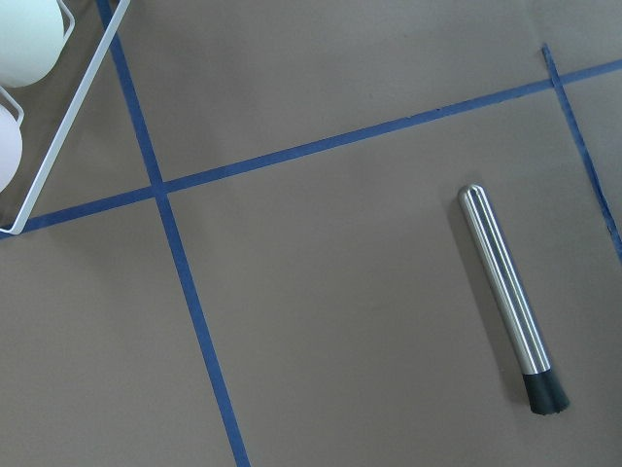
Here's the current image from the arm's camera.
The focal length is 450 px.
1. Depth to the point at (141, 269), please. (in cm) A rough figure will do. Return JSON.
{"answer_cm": 37}
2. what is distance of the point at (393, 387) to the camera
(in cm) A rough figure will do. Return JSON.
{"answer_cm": 39}
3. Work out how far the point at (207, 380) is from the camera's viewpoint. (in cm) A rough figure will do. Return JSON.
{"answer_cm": 36}
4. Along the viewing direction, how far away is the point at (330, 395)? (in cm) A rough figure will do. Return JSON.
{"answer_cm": 38}
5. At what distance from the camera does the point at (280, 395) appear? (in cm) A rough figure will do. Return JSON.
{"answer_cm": 37}
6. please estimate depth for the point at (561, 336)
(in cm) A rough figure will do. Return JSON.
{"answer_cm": 42}
